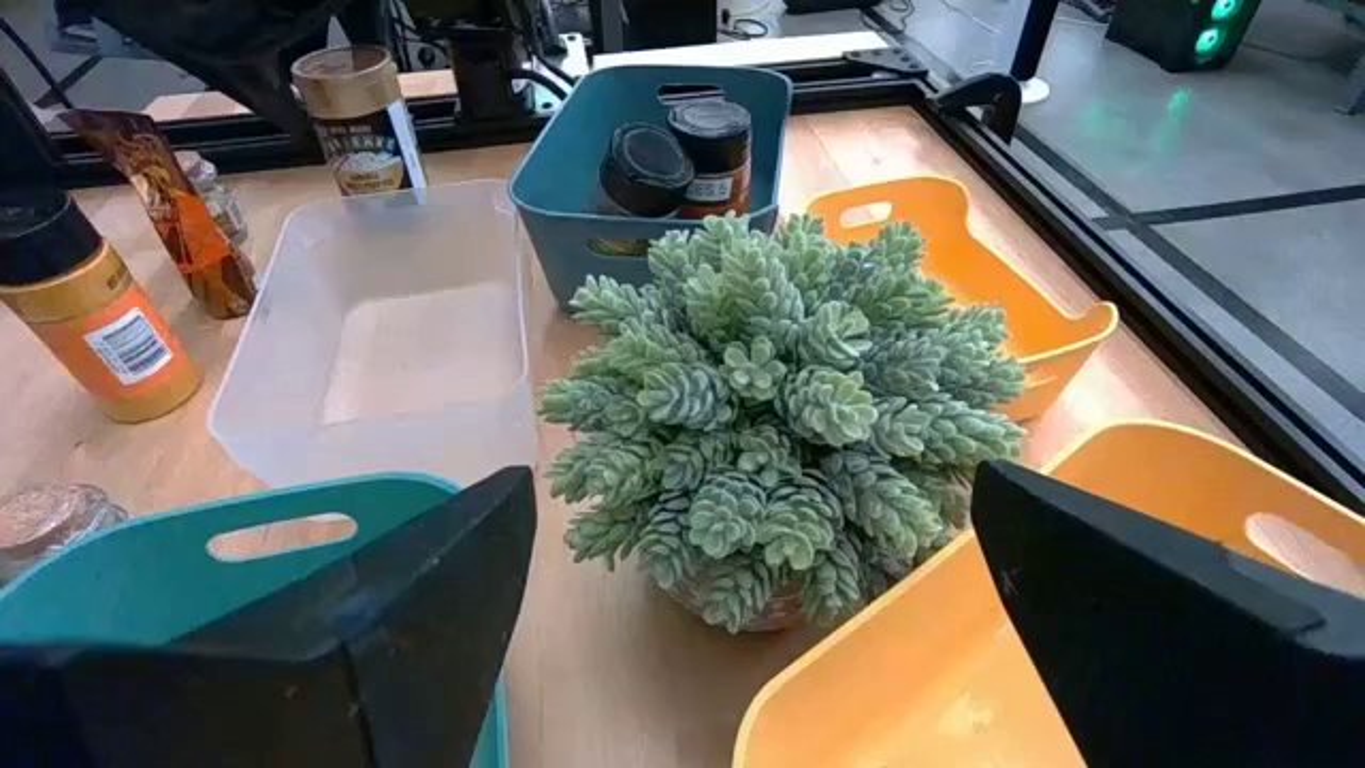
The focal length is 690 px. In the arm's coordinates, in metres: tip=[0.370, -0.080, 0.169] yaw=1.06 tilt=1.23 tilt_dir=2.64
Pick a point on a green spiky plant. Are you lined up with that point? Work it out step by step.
Green spiky plant: at (790, 387)
Going straight down, the gripper lands at: (730, 734)
Gap right in the image ≈ 0.018 m
Gap up in the image ≈ 0.071 m
Image right, in the arm's axes = (cos(yaw), sin(yaw)) = (cos(1.06), sin(1.06)) = (0.489, 0.872)
Image up, in the arm's axes = (-sin(yaw), cos(yaw)) = (-0.872, 0.489)
Move = gap right × image right + gap up × image up = 0.018 × (0.489, 0.872) + 0.071 × (-0.872, 0.489) = (-0.053, 0.050) m
Target = tip + move = (0.370, -0.080) + (-0.053, 0.050) = (0.317, -0.030) m
Length of the move = √((-0.053)² + 0.050²) = 0.073 m
Lined up (within 0.02 m)? 0.073 ≥ 0.02, so no
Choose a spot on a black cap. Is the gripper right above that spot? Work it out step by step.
Black cap: at (50, 237)
Going straight down, the gripper lands at: (730, 734)
Gap right in the image ≈ -0.284 m
Gap up in the image ≈ 0.193 m
Image right, in the arm's axes = (cos(yaw), sin(yaw)) = (cos(1.06), sin(1.06)) = (0.489, 0.872)
Image up, in the arm's axes = (-sin(yaw), cos(yaw)) = (-0.872, 0.489)
Move = gap right × image right + gap up × image up = -0.284 × (0.489, 0.872) + 0.193 × (-0.872, 0.489) = (-0.307, -0.153) m
Target = tip + move = (0.370, -0.080) + (-0.307, -0.153) = (0.063, -0.233) m
Length of the move = √((-0.307)² + (-0.153)²) = 0.343 m
Lined up (within 0.02 m)? 0.343 ≥ 0.02, so no
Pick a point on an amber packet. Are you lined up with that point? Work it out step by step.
Amber packet: at (124, 137)
Going straight down, the gripper lands at: (730, 734)
Gap right in the image ≈ -0.307 m
Gap up in the image ≈ 0.289 m
Image right, in the arm's axes = (cos(yaw), sin(yaw)) = (cos(1.06), sin(1.06)) = (0.489, 0.872)
Image up, in the arm's axes = (-sin(yaw), cos(yaw)) = (-0.872, 0.489)
Move = gap right × image right + gap up × image up = -0.307 × (0.489, 0.872) + 0.289 × (-0.872, 0.489) = (-0.402, -0.126) m
Target = tip + move = (0.370, -0.080) + (-0.402, -0.126) = (-0.032, -0.206) m
Length of the move = √((-0.402)² + (-0.126)²) = 0.421 m
Lined up (within 0.02 m)? 0.421 ≥ 0.02, so no
